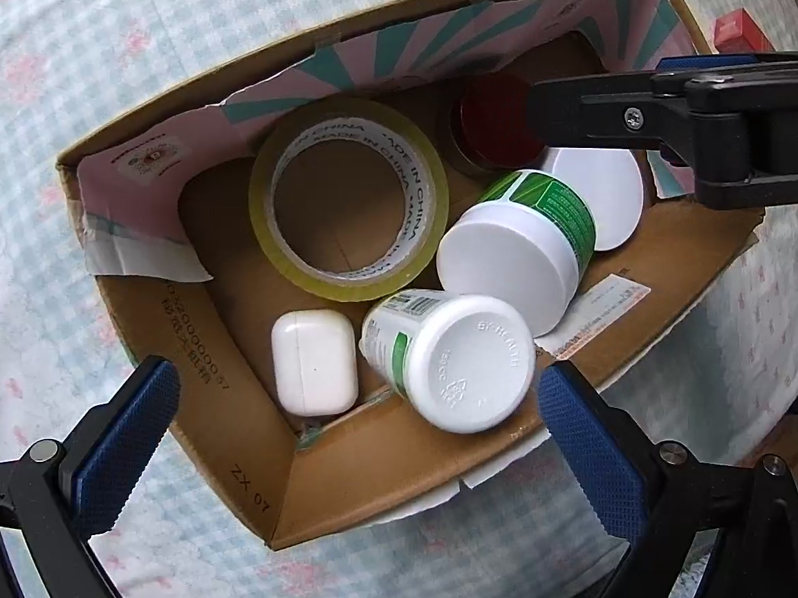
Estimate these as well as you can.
Going by the photo, to move the red-bottomed tin at <496, 129> to where the tape roll is, would you go right or left?
a. right
b. left
b
The tape roll stays put while the white supplement bottle is moved to it. Is that move closer to the camera or farther from the camera?
a. farther
b. closer
a
In which horizontal direction must the cardboard box at <250, 482> be translated to be centred in the frame?
a. right
b. left
a
Given the location of the white earbud case at <314, 361>, what camera-frame translation (left/right, up/down, forward/back) would bring the tape roll at <350, 198> to it?
a. 1.8 centimeters left, 8.5 centimeters up, 2.1 centimeters back
b. 1.8 centimeters left, 8.5 centimeters down, 2.1 centimeters back
b
Pretend the robot grabs the cardboard box at <250, 482> and brings it to the white supplement bottle. Does the gripper carry it left or right in the frame?
a. left
b. right
b
Picture-wise, does getting the white earbud case at <314, 361> to the red-bottomed tin at <496, 129> require moving it down or up?
a. up
b. down
a
